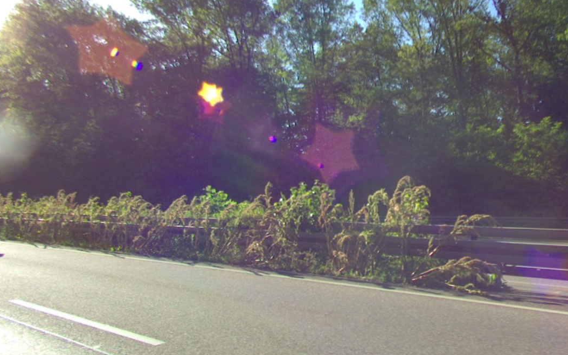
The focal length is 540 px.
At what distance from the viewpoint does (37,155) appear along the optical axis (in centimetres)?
6115

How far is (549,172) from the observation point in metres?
32.8

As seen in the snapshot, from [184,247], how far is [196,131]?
37.9m

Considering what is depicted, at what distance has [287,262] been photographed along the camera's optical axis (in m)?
11.3

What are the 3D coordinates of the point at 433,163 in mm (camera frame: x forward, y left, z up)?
(35032, -9987, 916)

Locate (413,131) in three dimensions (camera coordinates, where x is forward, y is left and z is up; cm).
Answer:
(3609, -892, 310)

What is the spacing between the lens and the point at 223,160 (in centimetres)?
4873

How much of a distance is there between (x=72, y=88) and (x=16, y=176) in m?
12.2

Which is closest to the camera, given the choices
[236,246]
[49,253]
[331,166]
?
[236,246]

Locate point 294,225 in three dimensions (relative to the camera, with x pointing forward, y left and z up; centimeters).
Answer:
(1118, -25, -97)

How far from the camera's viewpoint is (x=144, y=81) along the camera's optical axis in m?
59.3

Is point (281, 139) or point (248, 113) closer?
point (248, 113)

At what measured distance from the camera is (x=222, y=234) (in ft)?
41.6

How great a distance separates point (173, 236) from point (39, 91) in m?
72.0

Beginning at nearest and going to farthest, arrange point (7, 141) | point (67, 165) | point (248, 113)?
1. point (248, 113)
2. point (67, 165)
3. point (7, 141)

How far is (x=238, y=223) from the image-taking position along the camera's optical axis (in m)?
12.3

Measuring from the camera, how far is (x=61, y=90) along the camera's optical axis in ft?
223

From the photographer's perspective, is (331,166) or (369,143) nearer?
(369,143)

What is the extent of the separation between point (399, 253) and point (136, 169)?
48853 millimetres

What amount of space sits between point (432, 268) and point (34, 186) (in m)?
60.6

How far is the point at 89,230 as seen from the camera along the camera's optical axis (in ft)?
55.6

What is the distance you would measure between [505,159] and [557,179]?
3.82m

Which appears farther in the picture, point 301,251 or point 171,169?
point 171,169
